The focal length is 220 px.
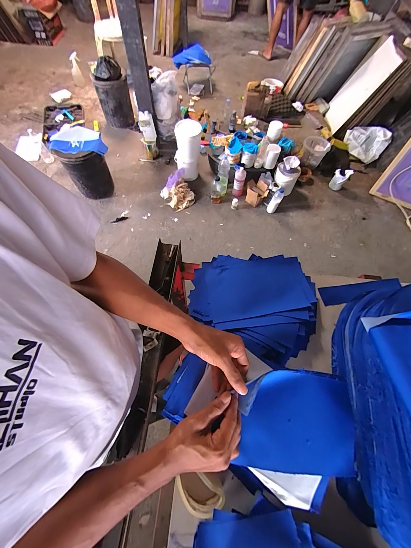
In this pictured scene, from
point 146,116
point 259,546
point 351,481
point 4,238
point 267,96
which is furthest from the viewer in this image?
point 267,96

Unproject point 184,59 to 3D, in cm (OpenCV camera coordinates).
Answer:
(-19.6, -204.9, 213.3)

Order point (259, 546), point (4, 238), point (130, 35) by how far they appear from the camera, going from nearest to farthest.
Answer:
1. point (4, 238)
2. point (259, 546)
3. point (130, 35)

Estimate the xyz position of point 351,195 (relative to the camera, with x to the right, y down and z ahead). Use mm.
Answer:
(1232, -660, 1892)

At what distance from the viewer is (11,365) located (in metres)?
0.187

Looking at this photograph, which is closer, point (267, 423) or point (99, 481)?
point (99, 481)

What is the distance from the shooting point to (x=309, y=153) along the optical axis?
1919 millimetres

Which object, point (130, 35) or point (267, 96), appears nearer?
point (130, 35)

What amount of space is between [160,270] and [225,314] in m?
0.218

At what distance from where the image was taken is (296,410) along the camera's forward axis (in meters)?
0.385

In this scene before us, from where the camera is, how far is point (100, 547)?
39.3 centimetres

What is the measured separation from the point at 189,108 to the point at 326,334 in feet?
8.150

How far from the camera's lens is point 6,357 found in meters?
0.183

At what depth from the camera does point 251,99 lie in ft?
6.947

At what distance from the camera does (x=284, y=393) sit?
39.1 centimetres

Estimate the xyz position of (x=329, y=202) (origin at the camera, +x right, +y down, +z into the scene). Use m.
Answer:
(1.017, -0.591, 1.844)

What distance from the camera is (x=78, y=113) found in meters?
2.098

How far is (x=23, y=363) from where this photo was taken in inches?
7.73

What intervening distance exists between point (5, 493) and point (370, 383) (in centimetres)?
55.0

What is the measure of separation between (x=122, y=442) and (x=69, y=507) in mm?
172

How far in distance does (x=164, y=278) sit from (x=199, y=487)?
456 millimetres

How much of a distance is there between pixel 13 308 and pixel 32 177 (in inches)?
6.79

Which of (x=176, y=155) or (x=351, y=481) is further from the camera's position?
(x=176, y=155)
